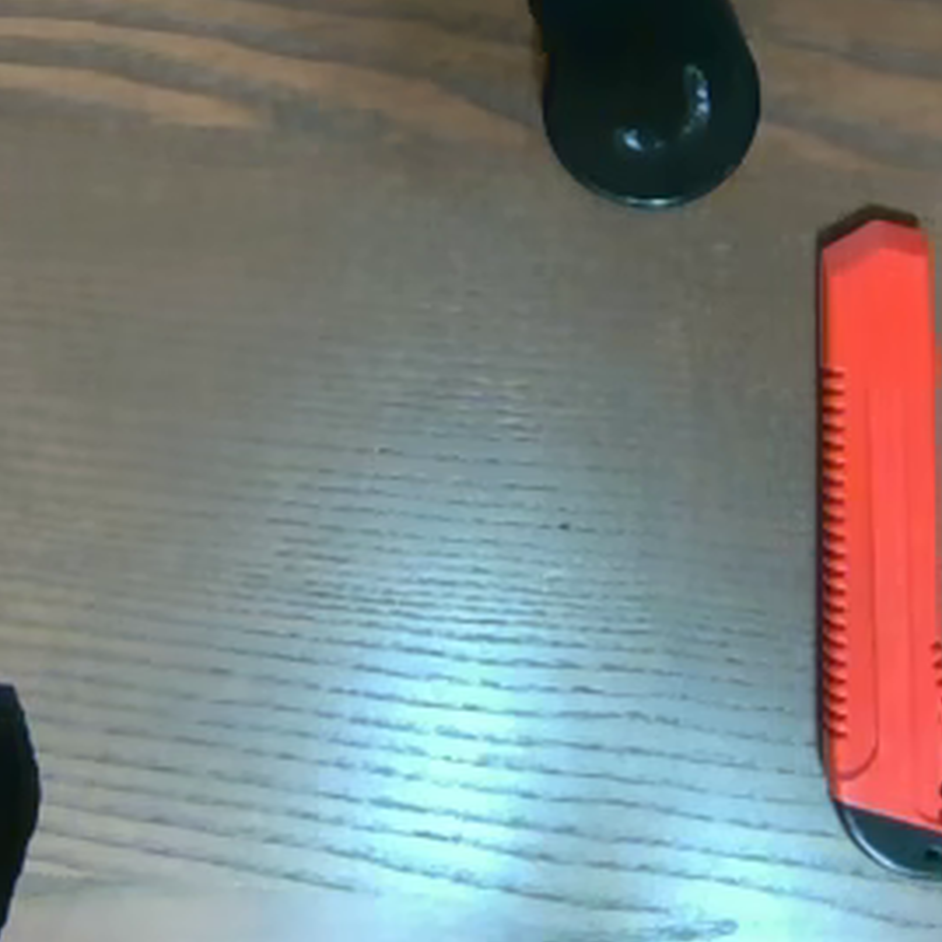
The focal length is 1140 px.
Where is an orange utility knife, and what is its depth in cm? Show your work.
Pixel: (894, 541)
Endpoints: (842, 221), (920, 875)
Size in pixels = sqrt((920 - 842)^2 + (875 - 221)^2) = 659 px
Actual size ≈ 14.9 cm
Distance from the camera = focal length * actual size / size in pixels = 1140 * 14.9 / 659 = 25.8 cm
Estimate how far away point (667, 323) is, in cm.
26.3
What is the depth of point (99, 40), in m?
0.261
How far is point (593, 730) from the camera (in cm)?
27.0
